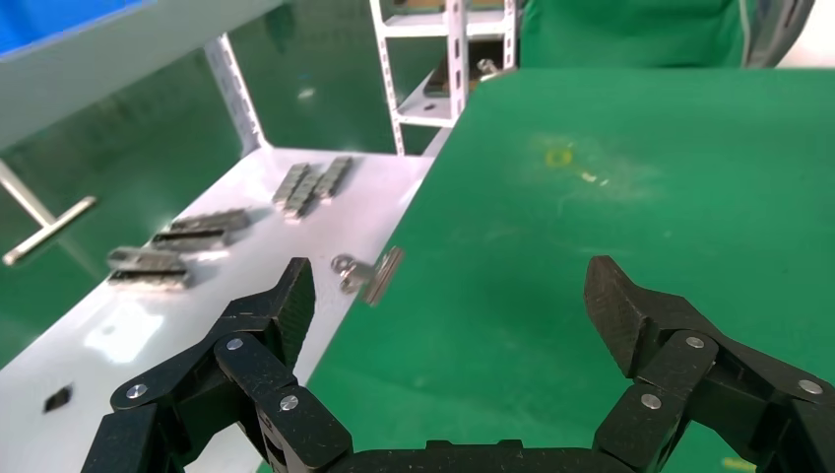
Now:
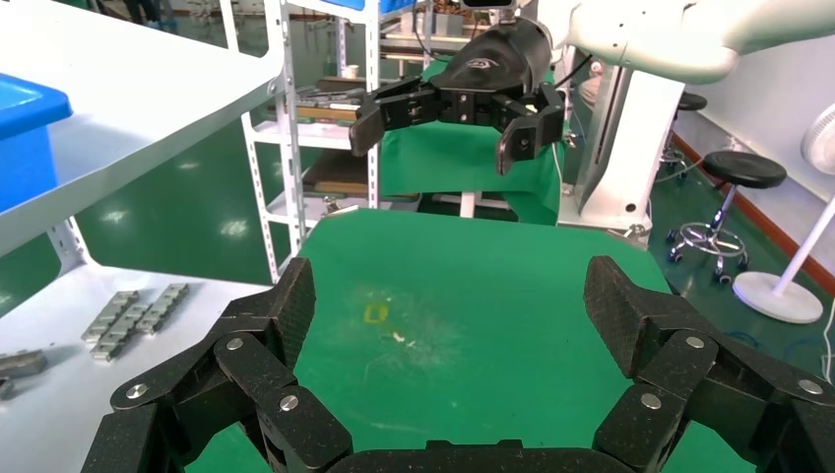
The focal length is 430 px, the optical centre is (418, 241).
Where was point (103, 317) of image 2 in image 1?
[286, 184]
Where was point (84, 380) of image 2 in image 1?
[281, 233]
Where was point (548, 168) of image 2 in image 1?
[730, 25]
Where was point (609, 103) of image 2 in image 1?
out of view
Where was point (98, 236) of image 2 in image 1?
hidden
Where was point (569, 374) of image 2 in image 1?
[814, 210]
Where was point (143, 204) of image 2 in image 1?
[282, 123]
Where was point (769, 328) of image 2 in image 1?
out of view
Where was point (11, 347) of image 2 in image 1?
[223, 205]
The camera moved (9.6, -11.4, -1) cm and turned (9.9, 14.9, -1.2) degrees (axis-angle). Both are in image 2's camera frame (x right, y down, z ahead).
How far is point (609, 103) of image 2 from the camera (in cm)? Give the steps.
Match in image 1: out of view, so can't triangulate
Depth ~ 212.7 cm
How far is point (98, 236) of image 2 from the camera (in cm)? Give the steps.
Match in image 1: hidden, so can't triangulate
Depth ~ 246.0 cm
